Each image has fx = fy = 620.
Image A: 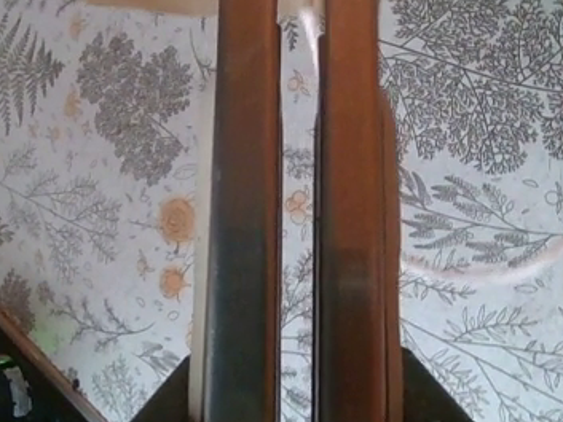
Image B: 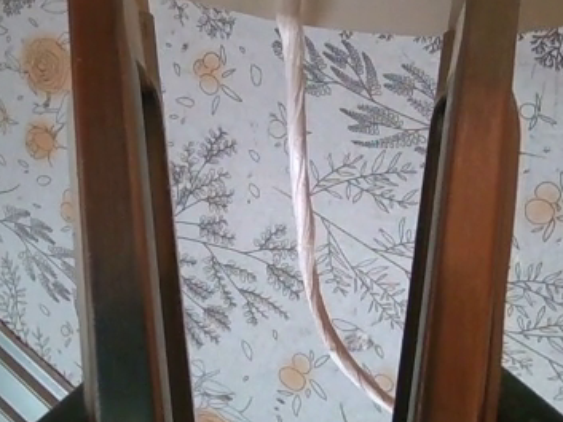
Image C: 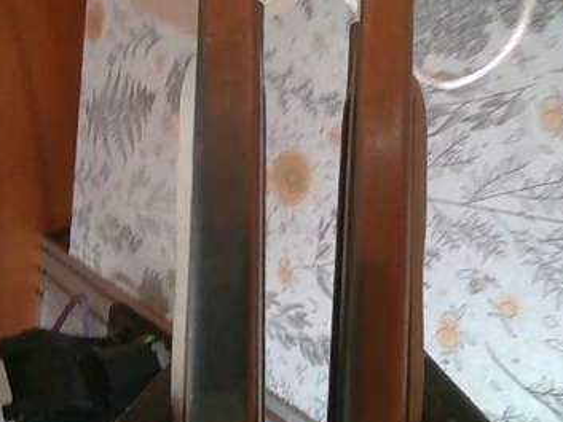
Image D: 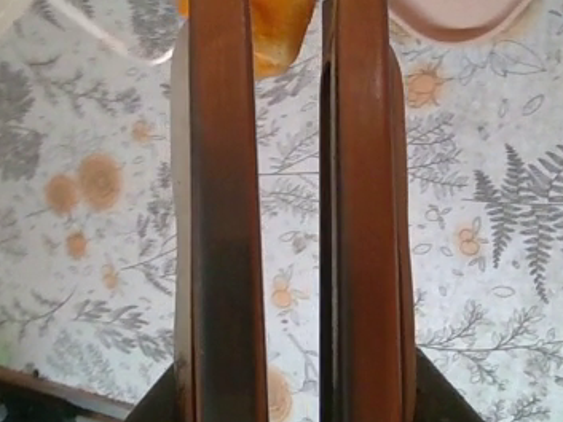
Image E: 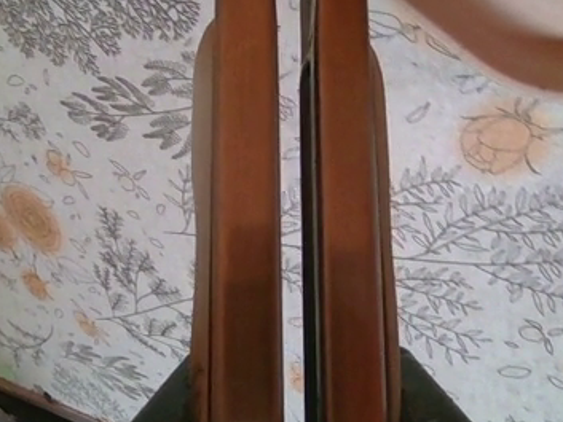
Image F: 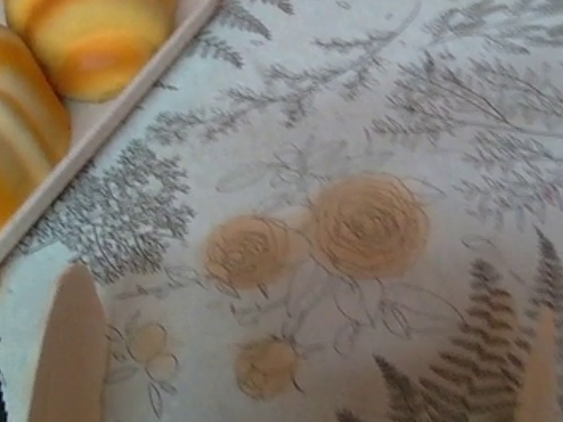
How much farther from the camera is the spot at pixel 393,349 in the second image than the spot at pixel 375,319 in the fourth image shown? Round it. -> 18 cm.
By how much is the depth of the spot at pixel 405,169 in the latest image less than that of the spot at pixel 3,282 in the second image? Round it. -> 13 cm.
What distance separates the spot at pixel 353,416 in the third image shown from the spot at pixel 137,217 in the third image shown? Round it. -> 57 cm.
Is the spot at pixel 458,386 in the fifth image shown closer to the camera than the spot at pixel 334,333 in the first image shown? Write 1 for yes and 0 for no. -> 0
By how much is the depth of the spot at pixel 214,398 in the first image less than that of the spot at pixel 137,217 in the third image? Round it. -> 54 cm.
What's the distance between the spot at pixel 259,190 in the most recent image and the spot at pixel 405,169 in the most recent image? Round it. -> 5 cm.
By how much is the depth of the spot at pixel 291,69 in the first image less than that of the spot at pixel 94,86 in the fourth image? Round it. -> 8 cm.
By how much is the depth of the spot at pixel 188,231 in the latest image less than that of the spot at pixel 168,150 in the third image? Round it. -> 35 cm.
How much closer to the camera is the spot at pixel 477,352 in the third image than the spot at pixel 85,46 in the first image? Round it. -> 12 cm.
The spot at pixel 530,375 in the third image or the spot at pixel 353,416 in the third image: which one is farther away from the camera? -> The spot at pixel 530,375 in the third image.
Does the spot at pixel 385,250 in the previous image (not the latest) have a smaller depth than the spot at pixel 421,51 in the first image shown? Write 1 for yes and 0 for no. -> 1
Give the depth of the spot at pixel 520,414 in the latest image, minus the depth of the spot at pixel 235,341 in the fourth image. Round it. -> 9 cm.
